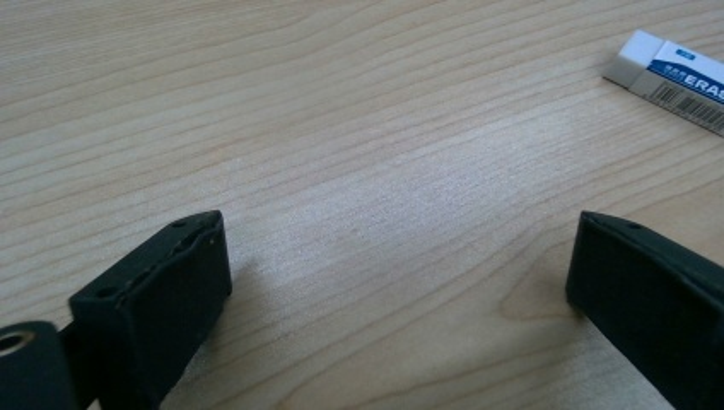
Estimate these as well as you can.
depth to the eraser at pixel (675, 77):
0.119 m
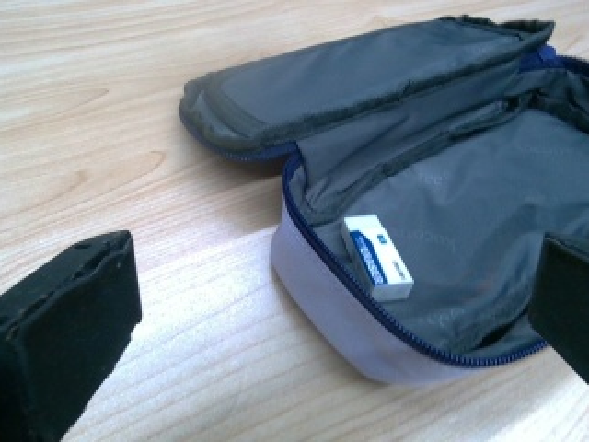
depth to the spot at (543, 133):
0.245 m
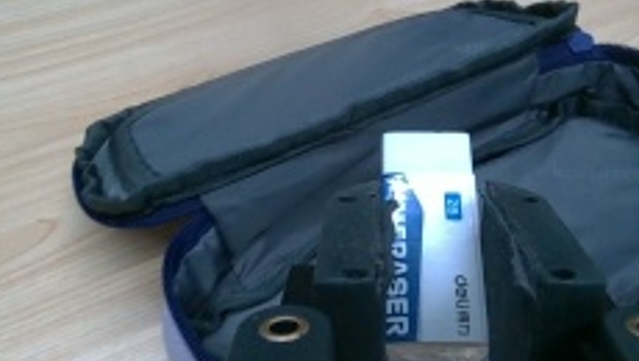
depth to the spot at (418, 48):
0.257 m
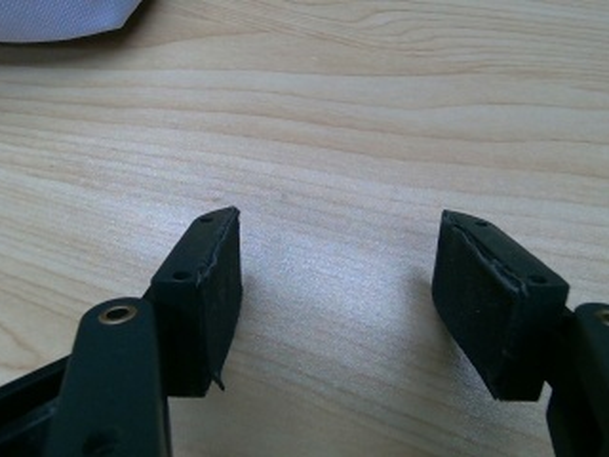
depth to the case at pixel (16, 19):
0.139 m
